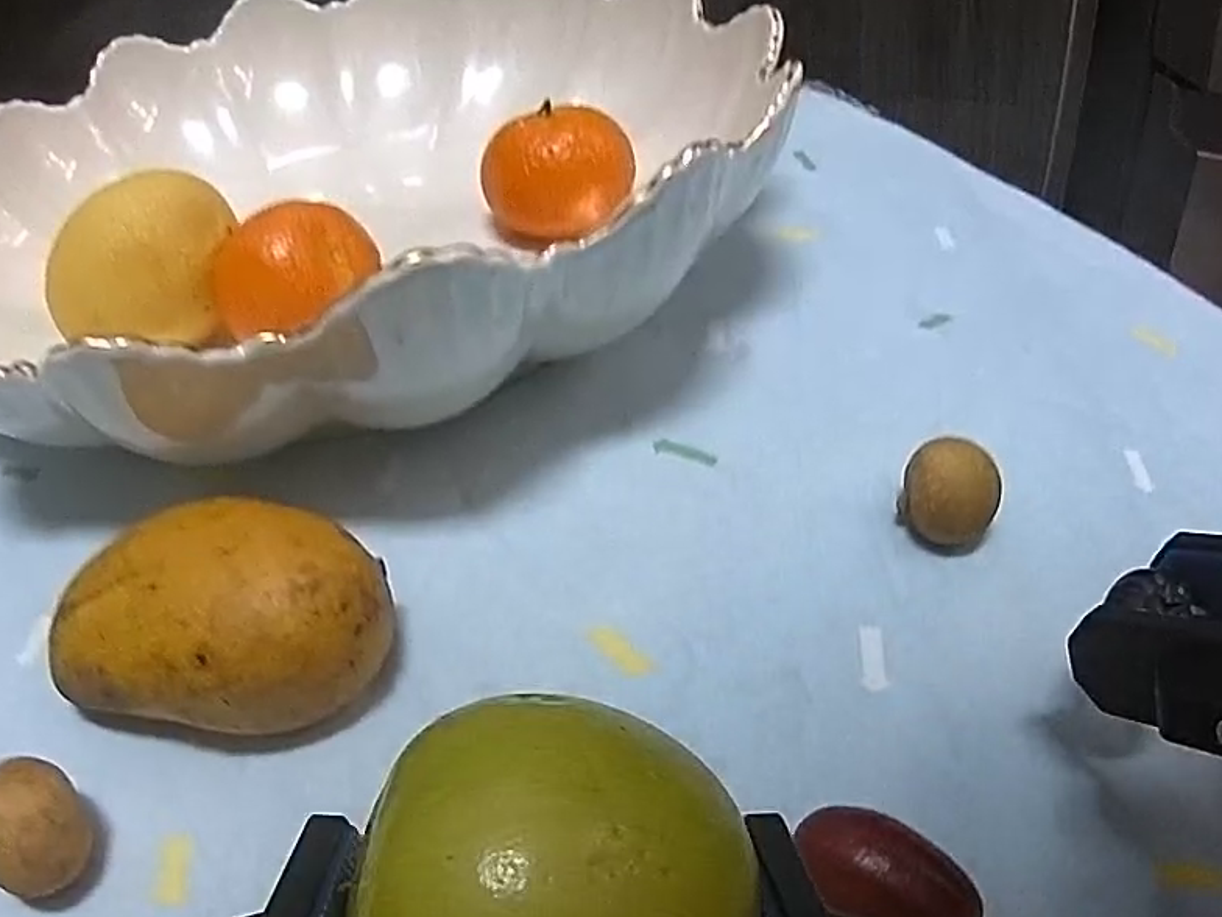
Without touching the camera, which way should the yellow fruit at column 228, row 613 be moved sideways so that it's centred horizontally in the frame? Right
From this view, does the yellow fruit at column 228, row 613 appear narrower than 0.06 m? Yes or no? Yes
Centring the white scalloped bowl at column 376, row 100 horizontally in the frame: does it need to travel right or left? Right
Compared with the yellow fruit at column 228, row 613, is the white scalloped bowl at column 376, row 100 down or up in the picture? Up
If the gripper picked up the white scalloped bowl at column 376, row 100, would it bring it closer to the camera or farther from the camera to place it at the yellow fruit at column 228, row 613? Closer
